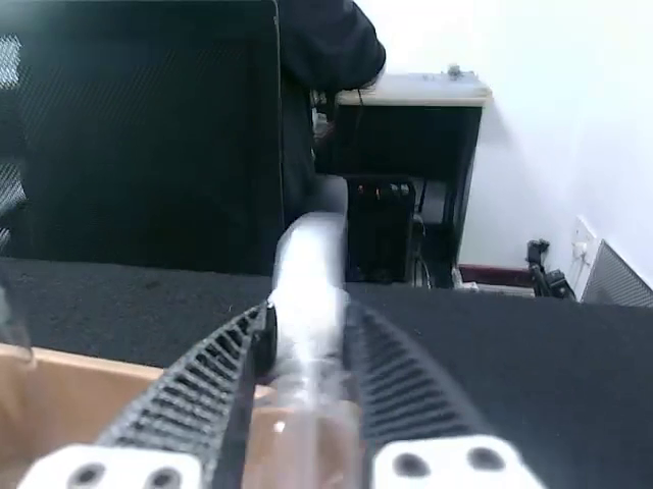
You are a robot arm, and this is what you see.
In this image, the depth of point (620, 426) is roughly 7.6 inches.
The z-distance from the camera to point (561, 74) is 51.3 inches.
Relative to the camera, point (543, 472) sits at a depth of 6.9 inches.
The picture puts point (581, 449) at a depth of 7.2 inches.
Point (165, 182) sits 17.5 inches from the camera.
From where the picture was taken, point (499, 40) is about 53.8 inches away.
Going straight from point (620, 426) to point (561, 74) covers 53.2 inches.
